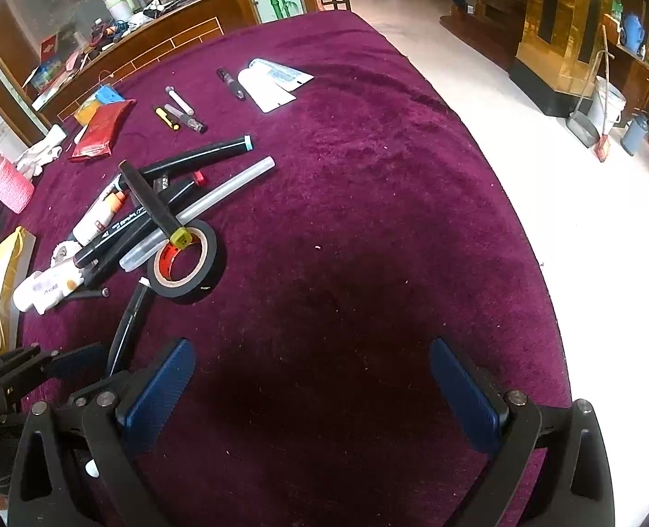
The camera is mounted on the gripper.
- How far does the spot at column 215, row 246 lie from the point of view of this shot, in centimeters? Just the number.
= 17.4
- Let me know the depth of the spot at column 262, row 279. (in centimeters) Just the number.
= 17.5
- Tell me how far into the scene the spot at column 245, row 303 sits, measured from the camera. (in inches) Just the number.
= 6.7
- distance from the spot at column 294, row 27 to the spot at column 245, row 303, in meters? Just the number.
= 0.514
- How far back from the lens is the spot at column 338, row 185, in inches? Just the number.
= 7.8
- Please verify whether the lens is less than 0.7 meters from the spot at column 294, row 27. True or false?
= True
